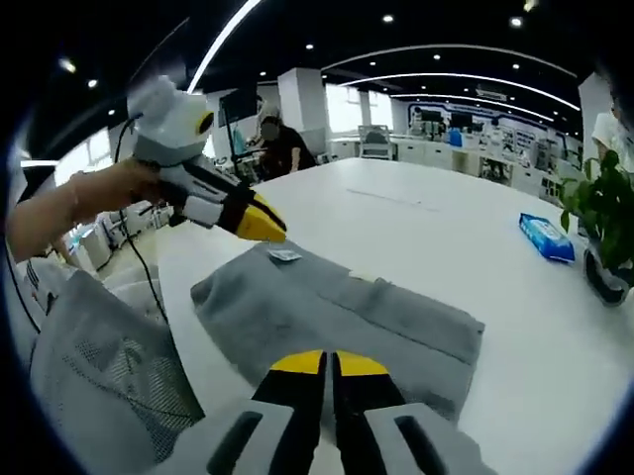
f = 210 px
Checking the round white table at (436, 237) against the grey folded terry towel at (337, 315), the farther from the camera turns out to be the round white table.
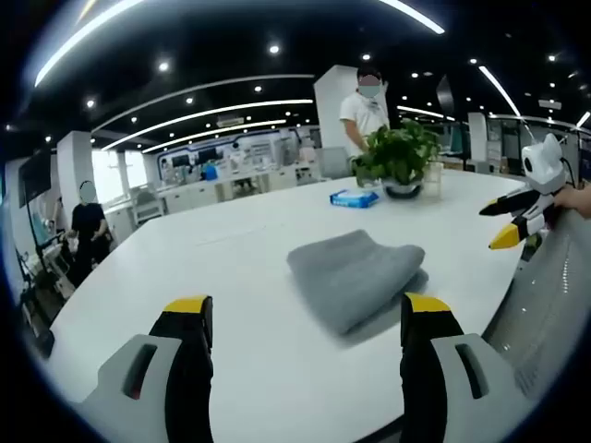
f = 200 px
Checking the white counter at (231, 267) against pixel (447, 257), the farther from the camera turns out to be the white counter at (231, 267).
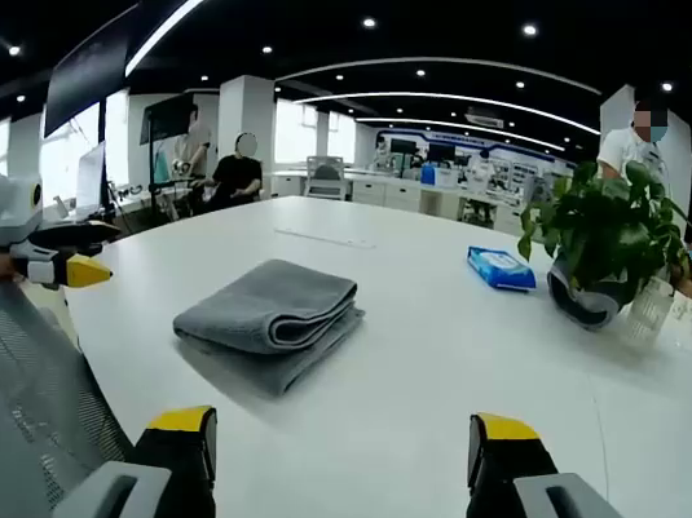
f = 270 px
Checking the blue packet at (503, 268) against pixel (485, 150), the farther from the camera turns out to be pixel (485, 150).
